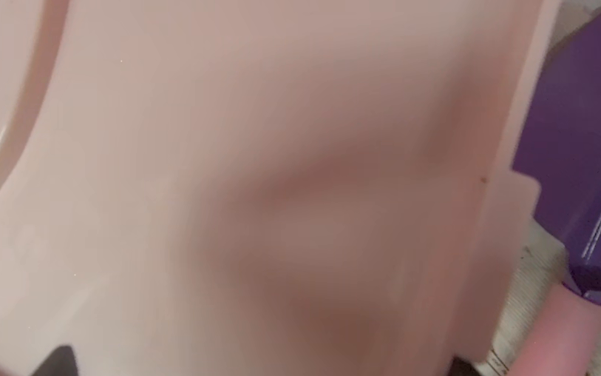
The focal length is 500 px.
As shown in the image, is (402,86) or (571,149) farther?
(571,149)

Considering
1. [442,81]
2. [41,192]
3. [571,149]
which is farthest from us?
[571,149]

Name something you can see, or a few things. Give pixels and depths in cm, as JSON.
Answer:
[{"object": "pink lid", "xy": [245, 41], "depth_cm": 11.3}]

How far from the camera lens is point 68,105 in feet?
0.411

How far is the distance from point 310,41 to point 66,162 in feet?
0.230

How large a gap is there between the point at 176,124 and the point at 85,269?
0.138 feet

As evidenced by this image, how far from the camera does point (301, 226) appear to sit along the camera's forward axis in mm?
116

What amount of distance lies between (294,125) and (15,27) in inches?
3.17

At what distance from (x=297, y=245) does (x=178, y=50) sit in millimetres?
52

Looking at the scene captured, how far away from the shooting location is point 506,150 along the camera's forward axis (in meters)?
0.084

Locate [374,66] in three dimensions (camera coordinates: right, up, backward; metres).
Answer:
(0.016, 0.025, -0.108)

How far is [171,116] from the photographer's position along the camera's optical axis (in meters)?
0.119

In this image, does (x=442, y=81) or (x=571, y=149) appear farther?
(x=571, y=149)

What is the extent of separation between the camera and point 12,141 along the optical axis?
128mm

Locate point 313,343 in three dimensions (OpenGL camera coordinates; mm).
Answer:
(2, -31, -118)

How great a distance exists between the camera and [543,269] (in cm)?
21.1

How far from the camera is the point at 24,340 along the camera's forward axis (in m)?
0.132

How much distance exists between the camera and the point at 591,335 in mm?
192
